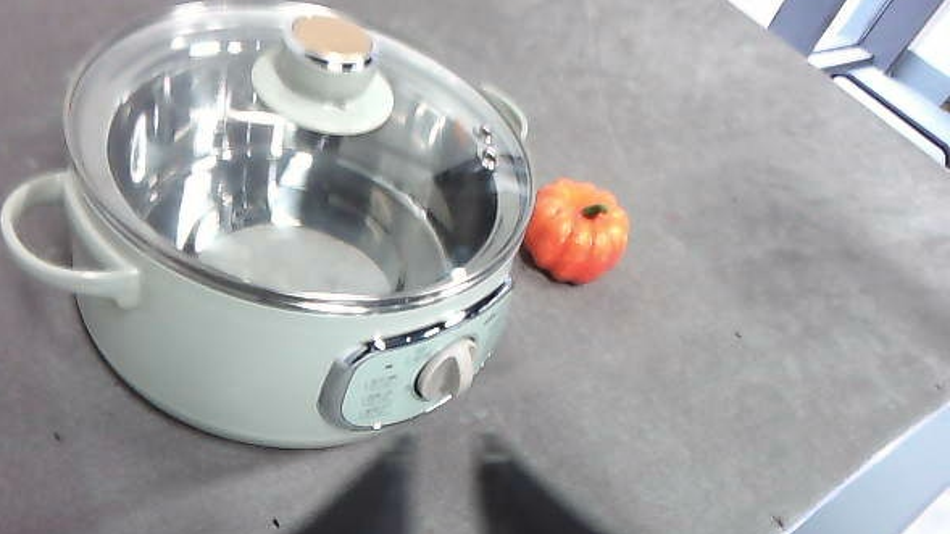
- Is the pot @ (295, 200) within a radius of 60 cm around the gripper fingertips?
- Yes.
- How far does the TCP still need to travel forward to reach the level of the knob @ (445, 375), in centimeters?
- 22.5 cm.
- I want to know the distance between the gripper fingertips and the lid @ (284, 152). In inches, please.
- 15.3 in.
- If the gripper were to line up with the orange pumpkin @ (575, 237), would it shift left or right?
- Right.
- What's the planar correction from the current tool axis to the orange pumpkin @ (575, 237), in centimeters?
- 9.6 cm right and 6.8 cm down.
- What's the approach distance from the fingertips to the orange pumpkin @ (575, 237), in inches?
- 16.3 in.
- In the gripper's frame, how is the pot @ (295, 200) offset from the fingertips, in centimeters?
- 10.4 cm left, 3.5 cm down and 39.1 cm forward.
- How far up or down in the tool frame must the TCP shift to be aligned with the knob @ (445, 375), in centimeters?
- 9.1 cm down.
